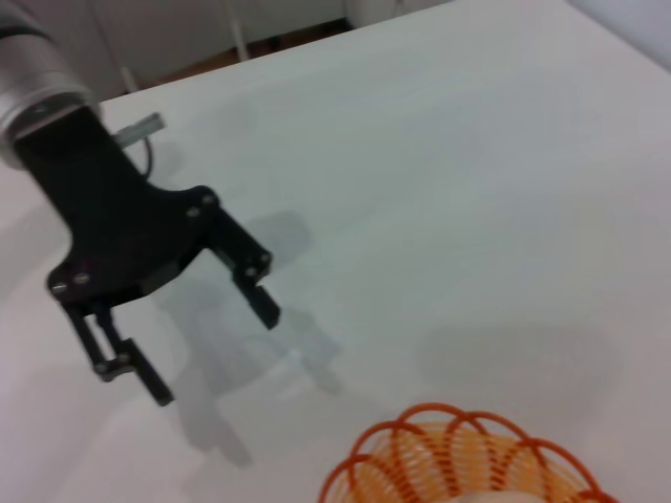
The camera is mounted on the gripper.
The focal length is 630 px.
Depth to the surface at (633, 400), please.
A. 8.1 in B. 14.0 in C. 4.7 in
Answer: B.
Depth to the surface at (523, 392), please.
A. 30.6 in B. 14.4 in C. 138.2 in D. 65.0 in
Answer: B.
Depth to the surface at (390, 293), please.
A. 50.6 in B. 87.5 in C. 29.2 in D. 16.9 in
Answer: D.
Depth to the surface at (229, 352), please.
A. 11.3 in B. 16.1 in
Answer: B.
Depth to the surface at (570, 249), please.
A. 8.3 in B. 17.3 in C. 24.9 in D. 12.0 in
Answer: B.
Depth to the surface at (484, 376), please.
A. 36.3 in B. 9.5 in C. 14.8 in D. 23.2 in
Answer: C.
